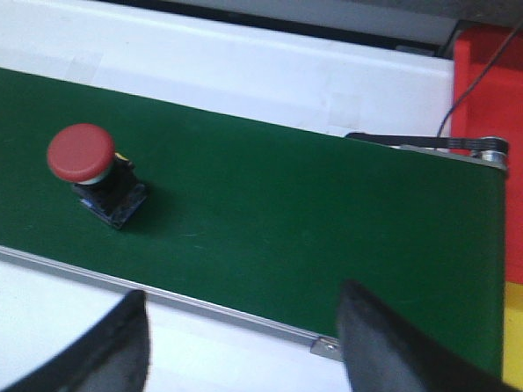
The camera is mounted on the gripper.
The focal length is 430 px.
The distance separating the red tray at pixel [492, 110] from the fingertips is 15.8 inches.
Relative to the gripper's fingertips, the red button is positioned 3.6 inches left, 0.4 inches up and 5.4 inches forward.
